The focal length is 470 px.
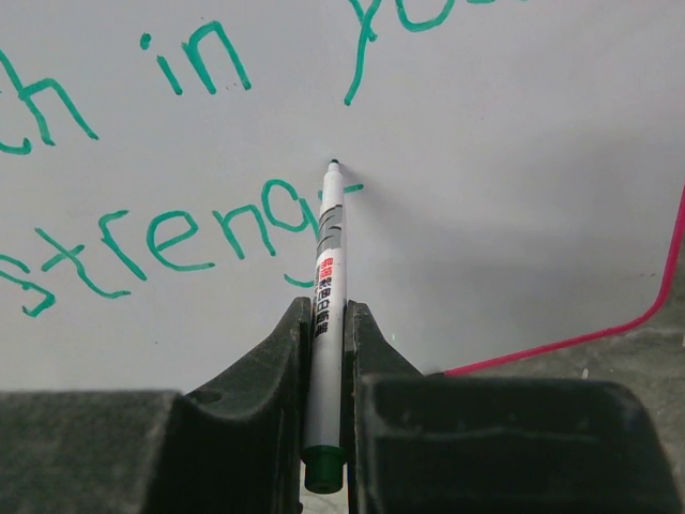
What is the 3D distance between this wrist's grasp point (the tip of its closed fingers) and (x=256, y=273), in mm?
87

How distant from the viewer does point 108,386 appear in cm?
25.6

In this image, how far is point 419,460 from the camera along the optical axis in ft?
0.102

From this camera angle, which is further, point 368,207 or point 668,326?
point 668,326

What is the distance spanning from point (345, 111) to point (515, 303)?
0.483 ft

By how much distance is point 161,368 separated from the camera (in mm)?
253

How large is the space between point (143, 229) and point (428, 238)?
0.429 feet

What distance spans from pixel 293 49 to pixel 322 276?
8.7cm

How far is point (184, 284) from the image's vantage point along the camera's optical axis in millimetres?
224

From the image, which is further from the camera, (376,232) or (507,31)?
(376,232)

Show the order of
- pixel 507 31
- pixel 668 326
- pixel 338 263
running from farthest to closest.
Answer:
pixel 668 326 > pixel 507 31 > pixel 338 263

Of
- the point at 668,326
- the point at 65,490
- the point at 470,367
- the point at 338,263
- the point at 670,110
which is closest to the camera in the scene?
the point at 65,490

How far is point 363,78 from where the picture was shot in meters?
0.179

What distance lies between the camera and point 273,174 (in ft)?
0.647

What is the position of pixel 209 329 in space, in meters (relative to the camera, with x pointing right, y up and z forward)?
(-0.069, -0.037, 0.242)

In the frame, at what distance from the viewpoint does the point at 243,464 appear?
53 millimetres

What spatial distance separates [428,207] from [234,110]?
0.095 meters

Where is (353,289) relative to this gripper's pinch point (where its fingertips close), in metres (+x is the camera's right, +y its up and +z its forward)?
(0.008, 0.001, 0.089)

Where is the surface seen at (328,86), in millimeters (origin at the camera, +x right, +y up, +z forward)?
(-6, 66, 179)

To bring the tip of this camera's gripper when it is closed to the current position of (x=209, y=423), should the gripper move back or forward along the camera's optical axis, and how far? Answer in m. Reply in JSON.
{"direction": "back", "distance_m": 0.107}

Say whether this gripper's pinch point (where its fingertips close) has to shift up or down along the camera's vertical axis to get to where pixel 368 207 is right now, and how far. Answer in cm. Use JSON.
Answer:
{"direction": "up", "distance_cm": 4.1}

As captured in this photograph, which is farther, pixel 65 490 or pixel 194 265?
pixel 194 265

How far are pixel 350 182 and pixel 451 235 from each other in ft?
0.193

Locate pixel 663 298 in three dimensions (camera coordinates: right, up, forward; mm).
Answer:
(187, -24, 264)

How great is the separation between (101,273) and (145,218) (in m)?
0.038

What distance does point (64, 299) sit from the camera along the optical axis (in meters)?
0.221

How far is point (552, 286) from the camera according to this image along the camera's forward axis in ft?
0.833
